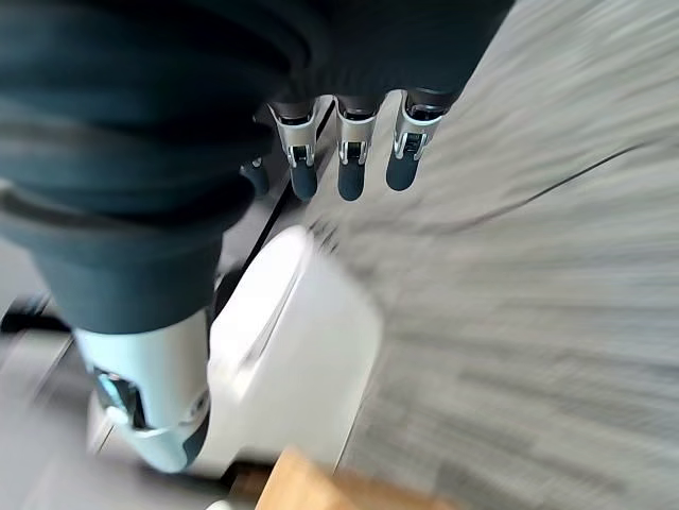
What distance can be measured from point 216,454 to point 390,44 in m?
0.87

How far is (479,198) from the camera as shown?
3.316 feet

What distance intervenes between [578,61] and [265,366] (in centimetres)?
122.8

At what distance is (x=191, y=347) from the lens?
65 millimetres

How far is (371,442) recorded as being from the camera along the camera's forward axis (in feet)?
2.93

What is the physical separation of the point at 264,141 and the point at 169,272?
26 mm

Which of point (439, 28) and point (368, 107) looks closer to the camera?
point (439, 28)

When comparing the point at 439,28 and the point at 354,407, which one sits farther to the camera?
the point at 354,407

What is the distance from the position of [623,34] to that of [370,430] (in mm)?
1286

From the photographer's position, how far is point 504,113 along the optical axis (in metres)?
1.09

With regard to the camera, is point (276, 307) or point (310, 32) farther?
point (276, 307)

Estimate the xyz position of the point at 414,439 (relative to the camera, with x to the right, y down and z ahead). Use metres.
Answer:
(0.220, 0.408, 0.816)

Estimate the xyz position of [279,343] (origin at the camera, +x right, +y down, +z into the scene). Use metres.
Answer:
(-0.111, 0.182, 0.839)

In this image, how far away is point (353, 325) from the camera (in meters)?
0.99

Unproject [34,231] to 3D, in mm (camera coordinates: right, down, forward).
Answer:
(-37, -5, 43)

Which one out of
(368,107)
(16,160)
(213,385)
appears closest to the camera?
(16,160)

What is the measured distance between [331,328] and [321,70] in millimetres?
898

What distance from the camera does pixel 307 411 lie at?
0.88m

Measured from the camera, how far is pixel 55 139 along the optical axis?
1.45 inches

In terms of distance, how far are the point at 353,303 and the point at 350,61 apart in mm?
949

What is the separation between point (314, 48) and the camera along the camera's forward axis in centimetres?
5.5

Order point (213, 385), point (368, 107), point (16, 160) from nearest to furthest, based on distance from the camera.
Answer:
point (16, 160), point (368, 107), point (213, 385)

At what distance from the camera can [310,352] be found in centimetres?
88.9
